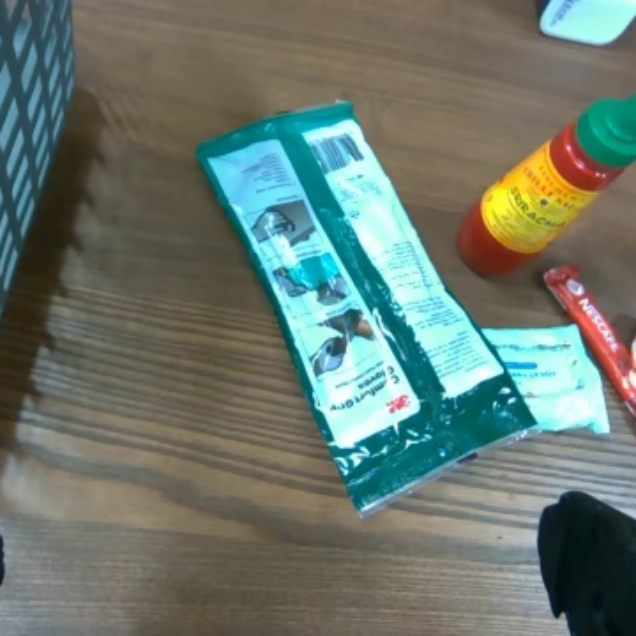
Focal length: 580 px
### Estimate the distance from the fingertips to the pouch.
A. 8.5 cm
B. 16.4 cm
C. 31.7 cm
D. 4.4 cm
C

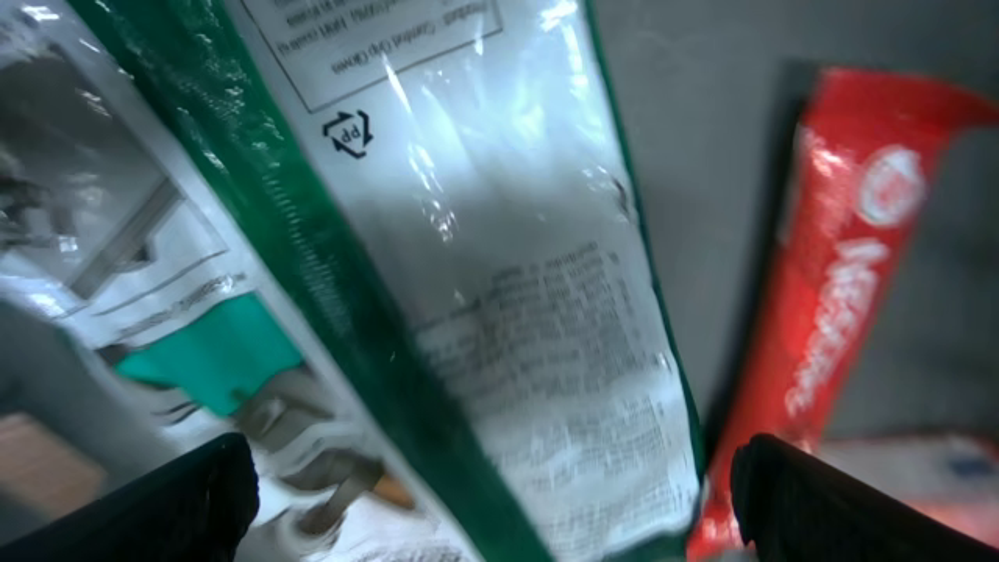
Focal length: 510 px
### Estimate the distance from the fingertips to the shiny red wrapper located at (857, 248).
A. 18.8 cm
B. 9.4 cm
B

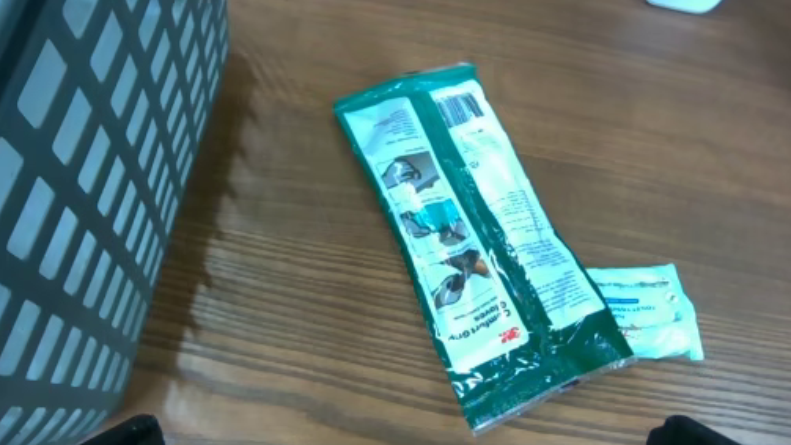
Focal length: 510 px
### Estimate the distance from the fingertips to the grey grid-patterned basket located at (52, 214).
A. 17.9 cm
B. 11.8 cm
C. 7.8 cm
A

